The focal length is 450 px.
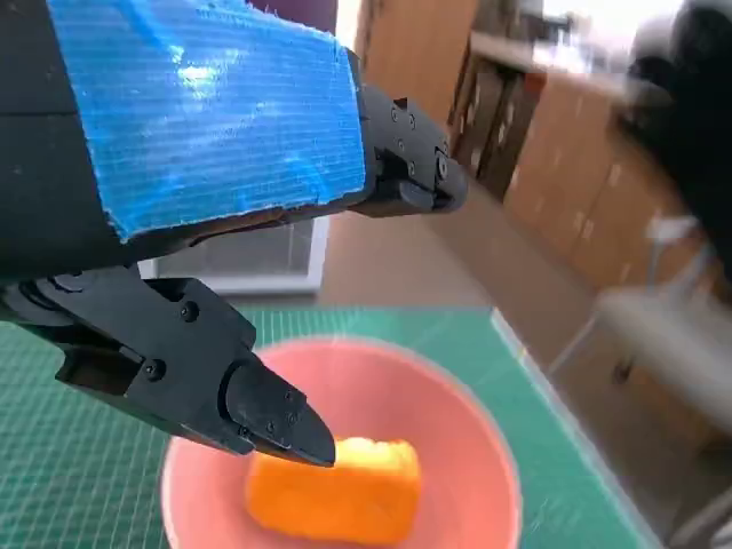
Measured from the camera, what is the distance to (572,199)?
2.205m

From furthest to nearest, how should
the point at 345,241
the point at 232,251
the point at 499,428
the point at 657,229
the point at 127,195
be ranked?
the point at 345,241 → the point at 232,251 → the point at 657,229 → the point at 499,428 → the point at 127,195

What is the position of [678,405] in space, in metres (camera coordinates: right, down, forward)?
(1.023, 0.417, 1.446)

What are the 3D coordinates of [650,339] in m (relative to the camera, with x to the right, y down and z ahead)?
(0.745, 0.161, 1.160)

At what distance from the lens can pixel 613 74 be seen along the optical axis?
7.213ft

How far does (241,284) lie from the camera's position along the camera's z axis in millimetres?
1539

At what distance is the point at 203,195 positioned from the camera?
2.43 inches

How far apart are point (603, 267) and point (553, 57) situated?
1.306 meters

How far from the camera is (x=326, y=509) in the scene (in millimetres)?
229

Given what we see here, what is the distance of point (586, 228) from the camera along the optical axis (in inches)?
83.15

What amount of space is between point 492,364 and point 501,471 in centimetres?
23.6

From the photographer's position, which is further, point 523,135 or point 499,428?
point 523,135

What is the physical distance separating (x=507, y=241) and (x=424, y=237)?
471 millimetres

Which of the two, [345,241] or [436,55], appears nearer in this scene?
[345,241]

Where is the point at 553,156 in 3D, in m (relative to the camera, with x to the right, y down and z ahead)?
(0.990, -0.637, 2.346)

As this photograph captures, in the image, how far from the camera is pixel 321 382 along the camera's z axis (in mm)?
341

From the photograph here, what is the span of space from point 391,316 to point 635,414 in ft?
4.502

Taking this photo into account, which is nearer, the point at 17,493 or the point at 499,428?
the point at 17,493

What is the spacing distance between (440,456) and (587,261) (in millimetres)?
2059

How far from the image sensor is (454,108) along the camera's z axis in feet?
11.269

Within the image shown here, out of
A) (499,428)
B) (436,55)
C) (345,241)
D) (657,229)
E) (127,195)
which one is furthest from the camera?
(436,55)

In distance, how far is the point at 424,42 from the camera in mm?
3365

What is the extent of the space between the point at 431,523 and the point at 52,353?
36.0 centimetres
